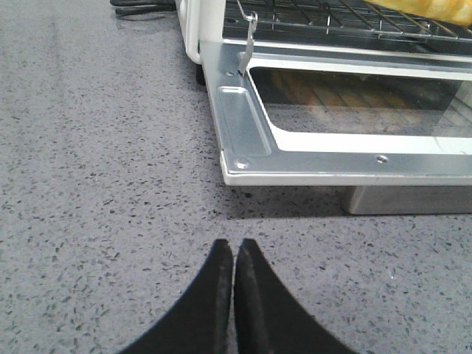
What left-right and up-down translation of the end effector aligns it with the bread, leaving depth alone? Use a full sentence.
To face the bread head-on, the hand should translate 18.0 centimetres to the right and 8.0 centimetres up.

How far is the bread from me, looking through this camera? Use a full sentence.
Along the camera's viewing axis, the bread is 29.0 centimetres out.

